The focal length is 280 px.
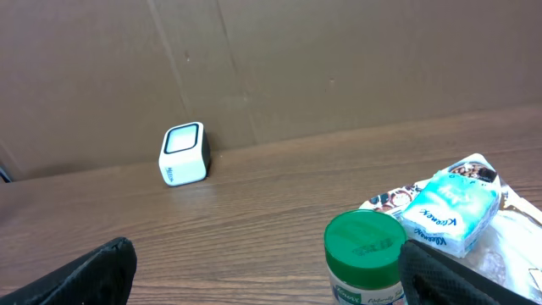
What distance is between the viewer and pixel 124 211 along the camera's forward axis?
0.52 m

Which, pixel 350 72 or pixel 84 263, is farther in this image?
pixel 350 72

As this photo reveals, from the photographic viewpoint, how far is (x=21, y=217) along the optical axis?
1.947 ft

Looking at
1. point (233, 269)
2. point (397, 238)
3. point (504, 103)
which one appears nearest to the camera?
point (397, 238)

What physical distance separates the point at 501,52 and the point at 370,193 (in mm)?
373

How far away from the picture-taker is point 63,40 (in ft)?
2.05

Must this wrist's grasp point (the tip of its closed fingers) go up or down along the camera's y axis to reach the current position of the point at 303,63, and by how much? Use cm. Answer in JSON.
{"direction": "up", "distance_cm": 21.1}

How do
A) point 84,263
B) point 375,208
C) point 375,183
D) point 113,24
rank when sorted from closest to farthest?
point 84,263 < point 375,208 < point 375,183 < point 113,24

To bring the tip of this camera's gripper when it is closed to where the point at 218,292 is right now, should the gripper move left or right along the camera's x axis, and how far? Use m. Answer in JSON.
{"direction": "left", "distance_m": 0.055}

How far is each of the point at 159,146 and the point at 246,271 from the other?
48.7cm

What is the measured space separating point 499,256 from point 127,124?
0.74 metres

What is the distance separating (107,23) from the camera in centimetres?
58.7

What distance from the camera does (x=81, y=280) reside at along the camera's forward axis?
0.07m

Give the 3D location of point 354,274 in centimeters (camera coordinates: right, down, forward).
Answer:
(6.3, 9.0, 20.0)

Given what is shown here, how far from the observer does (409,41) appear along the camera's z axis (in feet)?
1.65

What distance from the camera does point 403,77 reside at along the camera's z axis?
0.53 meters

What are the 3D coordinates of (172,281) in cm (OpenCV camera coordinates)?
(-11.7, 15.9, 33.3)

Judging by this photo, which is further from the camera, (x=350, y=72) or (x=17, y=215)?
(x=17, y=215)

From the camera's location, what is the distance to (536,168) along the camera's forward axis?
36.0 centimetres

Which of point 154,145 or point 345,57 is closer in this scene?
point 345,57

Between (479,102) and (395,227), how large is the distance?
0.46 metres

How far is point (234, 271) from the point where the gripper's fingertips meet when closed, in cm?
25.8

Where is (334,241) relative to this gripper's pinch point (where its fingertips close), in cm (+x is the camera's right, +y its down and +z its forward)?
(5.3, 3.8, 12.8)

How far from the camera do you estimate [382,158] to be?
0.47 metres

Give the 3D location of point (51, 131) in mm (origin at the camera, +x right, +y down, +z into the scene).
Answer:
(-602, -53, 753)

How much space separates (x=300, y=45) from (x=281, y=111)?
0.14m

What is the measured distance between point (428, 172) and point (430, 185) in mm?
183
